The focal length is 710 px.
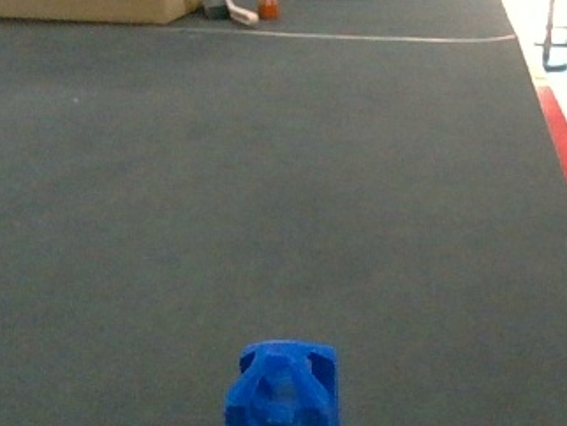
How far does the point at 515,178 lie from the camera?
718mm

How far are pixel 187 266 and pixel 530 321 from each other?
0.885 ft

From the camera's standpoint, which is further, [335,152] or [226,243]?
[335,152]

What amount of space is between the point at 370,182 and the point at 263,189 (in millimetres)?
110

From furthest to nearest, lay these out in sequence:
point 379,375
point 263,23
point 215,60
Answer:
point 263,23
point 215,60
point 379,375

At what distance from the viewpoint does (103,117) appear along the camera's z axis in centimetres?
95.2

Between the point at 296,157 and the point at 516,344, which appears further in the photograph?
the point at 296,157

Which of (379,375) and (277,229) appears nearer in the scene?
(379,375)

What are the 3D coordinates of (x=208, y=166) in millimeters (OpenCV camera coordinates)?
(-77, -49, 784)

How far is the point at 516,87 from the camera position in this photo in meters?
1.017

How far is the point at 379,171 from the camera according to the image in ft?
2.465

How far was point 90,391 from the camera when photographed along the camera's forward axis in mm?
435

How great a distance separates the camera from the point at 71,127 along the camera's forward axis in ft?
3.007

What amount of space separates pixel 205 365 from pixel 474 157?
451 mm

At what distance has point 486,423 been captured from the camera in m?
0.376

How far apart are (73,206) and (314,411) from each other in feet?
1.534

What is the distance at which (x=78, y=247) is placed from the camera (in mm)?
616

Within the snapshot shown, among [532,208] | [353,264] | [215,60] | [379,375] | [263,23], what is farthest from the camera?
[263,23]

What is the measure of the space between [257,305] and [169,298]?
65 mm

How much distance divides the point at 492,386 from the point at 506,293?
11.6 centimetres

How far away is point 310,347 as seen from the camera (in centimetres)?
30.6

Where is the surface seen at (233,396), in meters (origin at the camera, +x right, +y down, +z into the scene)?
(-0.020, 0.076, 0.292)

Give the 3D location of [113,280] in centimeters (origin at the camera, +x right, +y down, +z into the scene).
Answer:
(-12.6, 5.3, 55.9)
